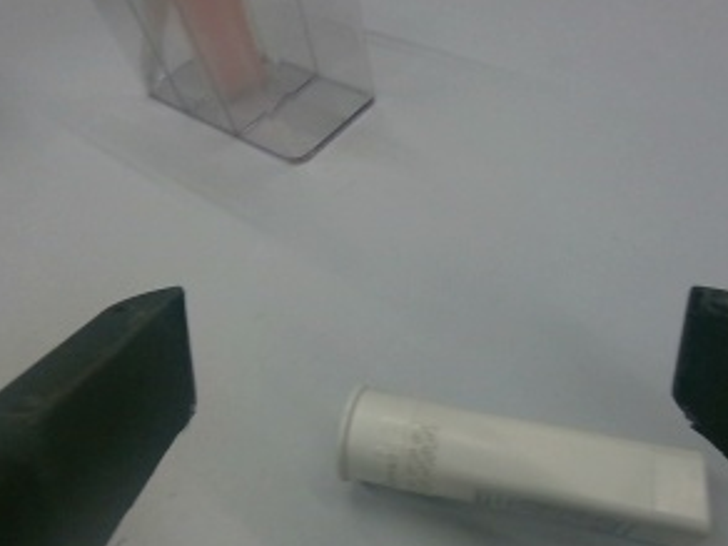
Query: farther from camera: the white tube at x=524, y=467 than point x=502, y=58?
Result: No.
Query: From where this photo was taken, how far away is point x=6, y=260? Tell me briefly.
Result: Depth: 0.245 m.
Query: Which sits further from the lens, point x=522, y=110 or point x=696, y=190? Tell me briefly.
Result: Farther: point x=522, y=110
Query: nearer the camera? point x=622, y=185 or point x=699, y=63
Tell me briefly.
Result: Closer: point x=622, y=185
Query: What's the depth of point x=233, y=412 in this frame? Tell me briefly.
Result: Point x=233, y=412 sits about 0.177 m away.
